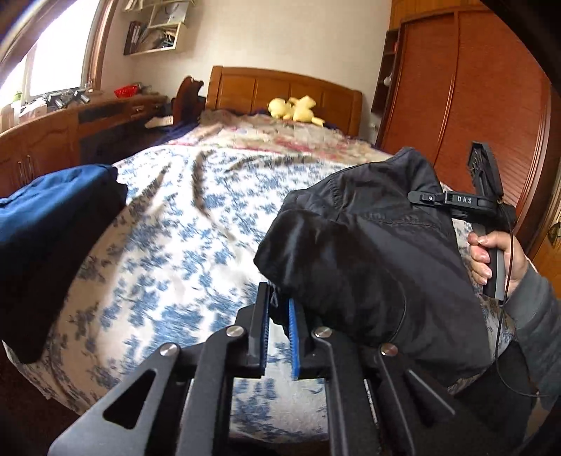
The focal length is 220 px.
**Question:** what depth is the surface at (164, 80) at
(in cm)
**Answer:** 145.9 cm

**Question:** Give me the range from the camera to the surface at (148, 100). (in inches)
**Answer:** 49.5 in

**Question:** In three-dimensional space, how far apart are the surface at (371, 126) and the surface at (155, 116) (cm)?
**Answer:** 210.4 cm

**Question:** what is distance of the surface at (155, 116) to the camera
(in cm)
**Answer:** 139.2 cm

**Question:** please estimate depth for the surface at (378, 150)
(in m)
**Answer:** 1.369 m

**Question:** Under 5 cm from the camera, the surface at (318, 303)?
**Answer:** No

